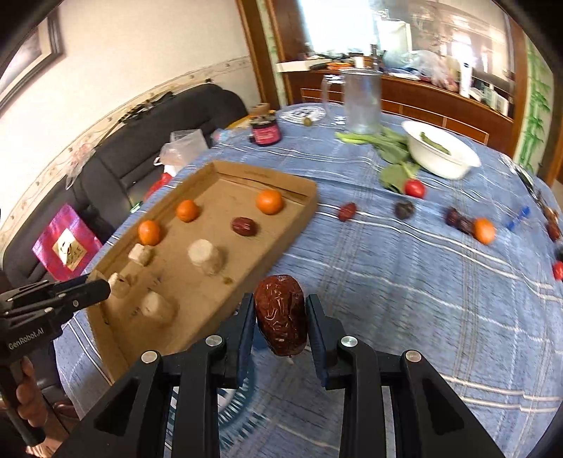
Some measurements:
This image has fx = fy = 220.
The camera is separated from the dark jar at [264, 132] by 0.400 m.
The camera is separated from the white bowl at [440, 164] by 0.247 m.
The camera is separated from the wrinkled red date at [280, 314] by 0.099 m.
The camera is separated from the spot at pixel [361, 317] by 0.173 m.
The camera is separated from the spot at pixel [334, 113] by 0.492 m.
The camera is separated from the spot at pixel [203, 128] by 1.048 m.
